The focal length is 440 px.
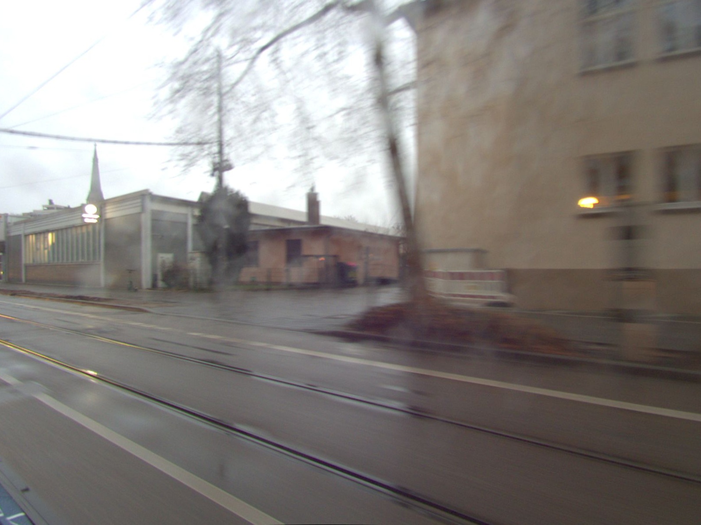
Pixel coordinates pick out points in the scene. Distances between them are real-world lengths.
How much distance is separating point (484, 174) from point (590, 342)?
14271 millimetres

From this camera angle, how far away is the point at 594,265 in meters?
12.0

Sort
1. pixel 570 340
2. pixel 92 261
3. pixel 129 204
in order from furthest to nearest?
pixel 92 261
pixel 129 204
pixel 570 340

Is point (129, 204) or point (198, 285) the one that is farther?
point (129, 204)

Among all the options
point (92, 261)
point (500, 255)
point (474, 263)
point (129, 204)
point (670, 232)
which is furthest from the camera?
point (92, 261)

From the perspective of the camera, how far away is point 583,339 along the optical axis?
7818mm

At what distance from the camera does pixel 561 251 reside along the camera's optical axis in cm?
1233

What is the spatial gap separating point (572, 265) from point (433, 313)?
5.82 m

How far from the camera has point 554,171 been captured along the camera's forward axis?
12410 mm

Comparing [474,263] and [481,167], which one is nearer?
[474,263]

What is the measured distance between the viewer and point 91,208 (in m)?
28.4

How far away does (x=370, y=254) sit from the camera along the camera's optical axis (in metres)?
30.3

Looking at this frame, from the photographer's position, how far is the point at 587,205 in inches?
485

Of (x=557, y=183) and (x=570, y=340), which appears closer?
(x=570, y=340)

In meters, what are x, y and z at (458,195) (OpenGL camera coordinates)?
(5.14, 3.11, -21.25)

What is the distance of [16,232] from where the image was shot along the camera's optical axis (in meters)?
41.6

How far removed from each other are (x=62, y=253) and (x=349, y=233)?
79.7ft

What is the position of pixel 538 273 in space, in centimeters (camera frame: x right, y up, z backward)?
(526, -29, -1259)

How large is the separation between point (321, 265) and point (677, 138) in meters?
16.6

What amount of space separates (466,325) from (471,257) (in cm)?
897

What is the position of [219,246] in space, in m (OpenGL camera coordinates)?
(-6.72, 0.78, -22.00)

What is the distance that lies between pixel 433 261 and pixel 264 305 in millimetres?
6658

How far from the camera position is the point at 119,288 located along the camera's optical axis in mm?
27651
